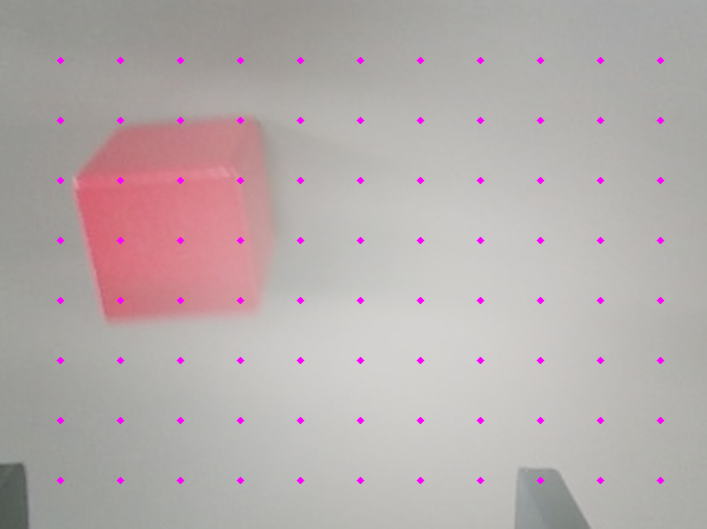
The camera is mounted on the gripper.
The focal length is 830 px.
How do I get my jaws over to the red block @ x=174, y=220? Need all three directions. 3.4 cm left, 4.2 cm up and 7.9 cm forward to get there.
